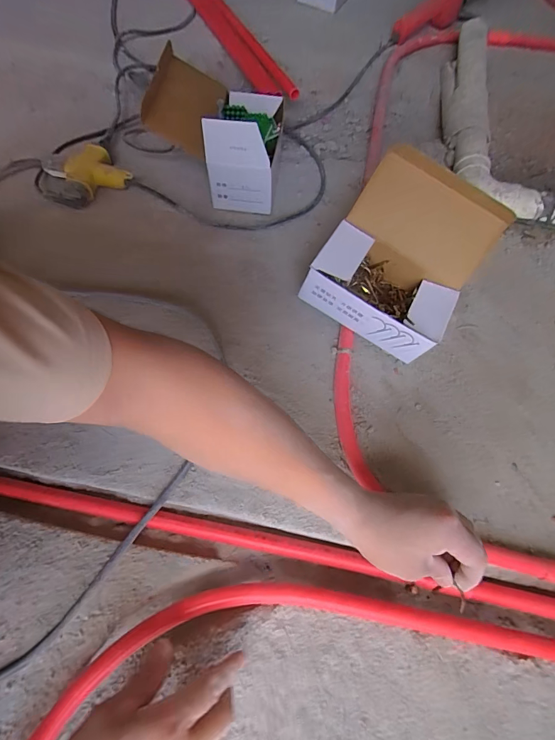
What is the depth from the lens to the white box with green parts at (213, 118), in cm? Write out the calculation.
Edges: (142, 100), (274, 165)
Actual size across the line of sight ≈ 24.2 cm
Apparent size = √((274 − 142)² + (165 − 100)²) = 147 px
Focal length ≈ 380 px
Distance = focal length × actual size / apparent size = 380 × 24.2 / 147 = 62.6 cm
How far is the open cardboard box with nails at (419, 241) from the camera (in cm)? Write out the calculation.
Edges: (458, 176), (355, 333)
Actual size across the line of sight ≈ 24.3 cm
Apparent size = √((458 − 355)² + (333 − 176)²) = 188 px
Distance = focal length × actual size / apparent size = 380 × 24.3 / 188 = 49.1 cm
